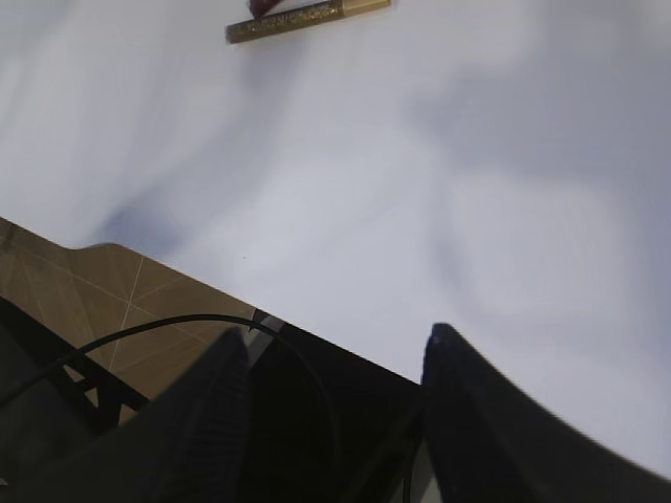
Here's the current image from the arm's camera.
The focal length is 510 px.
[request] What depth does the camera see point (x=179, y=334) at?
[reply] 1.315 m
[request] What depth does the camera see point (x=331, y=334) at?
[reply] 0.387 m
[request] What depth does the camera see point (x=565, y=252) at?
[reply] 0.331 m
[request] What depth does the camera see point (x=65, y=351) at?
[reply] 0.505 m
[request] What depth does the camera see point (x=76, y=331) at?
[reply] 1.426 m
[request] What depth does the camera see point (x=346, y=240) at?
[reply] 0.381 m
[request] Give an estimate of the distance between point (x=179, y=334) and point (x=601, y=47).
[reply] 1.204 m
